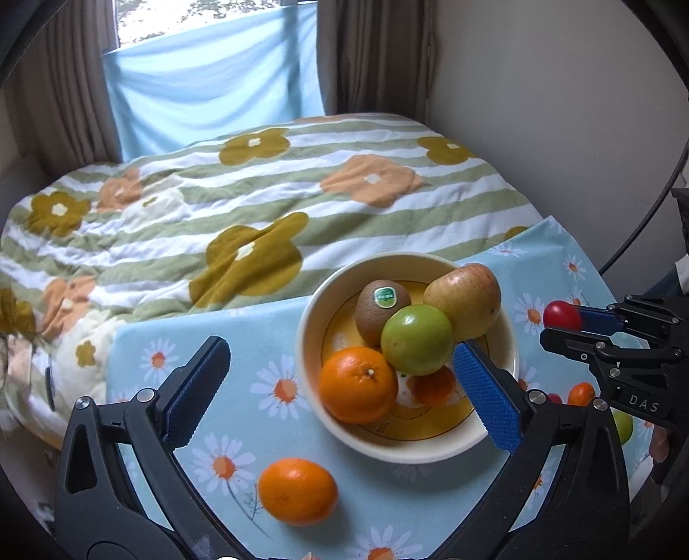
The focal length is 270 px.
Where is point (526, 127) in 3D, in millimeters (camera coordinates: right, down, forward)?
(664, -489, 696)

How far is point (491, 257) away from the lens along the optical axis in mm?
322

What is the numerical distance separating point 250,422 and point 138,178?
98.7cm

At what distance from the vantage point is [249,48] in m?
0.899

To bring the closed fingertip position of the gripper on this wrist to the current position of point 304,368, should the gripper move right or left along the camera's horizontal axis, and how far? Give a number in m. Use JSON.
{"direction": "left", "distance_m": 0.029}

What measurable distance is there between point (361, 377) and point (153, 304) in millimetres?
516

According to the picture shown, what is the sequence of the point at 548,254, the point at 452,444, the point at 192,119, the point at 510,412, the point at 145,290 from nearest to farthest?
the point at 510,412 → the point at 452,444 → the point at 548,254 → the point at 145,290 → the point at 192,119

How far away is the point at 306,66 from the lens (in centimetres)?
106.2

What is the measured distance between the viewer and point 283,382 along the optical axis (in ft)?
0.704

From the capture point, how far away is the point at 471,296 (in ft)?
0.619

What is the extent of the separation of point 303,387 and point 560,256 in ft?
1.344

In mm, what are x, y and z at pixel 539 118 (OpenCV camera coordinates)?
(680, -501, 625)

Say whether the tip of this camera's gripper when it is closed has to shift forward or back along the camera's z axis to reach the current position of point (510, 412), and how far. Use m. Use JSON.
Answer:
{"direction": "back", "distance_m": 0.070}

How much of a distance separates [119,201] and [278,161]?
0.629 meters

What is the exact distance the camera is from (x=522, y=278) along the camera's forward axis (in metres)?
0.289

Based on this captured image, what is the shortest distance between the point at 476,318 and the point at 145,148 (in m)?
1.556

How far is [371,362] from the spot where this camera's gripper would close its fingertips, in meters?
0.060

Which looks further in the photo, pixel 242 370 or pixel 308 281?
pixel 308 281

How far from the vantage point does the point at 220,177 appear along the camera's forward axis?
2.431 feet

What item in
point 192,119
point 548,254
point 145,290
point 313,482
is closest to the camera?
point 313,482

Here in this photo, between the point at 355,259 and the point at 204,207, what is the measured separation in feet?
1.493

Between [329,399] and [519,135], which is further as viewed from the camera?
[519,135]

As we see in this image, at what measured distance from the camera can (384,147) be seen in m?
0.868

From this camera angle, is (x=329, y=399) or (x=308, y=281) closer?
(x=329, y=399)

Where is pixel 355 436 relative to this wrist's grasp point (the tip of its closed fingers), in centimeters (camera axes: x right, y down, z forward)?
(0.9, 8.9, 3.0)

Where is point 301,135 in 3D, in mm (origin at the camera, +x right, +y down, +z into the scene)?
(-151, -464, 881)

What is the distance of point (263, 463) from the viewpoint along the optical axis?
0.542ft
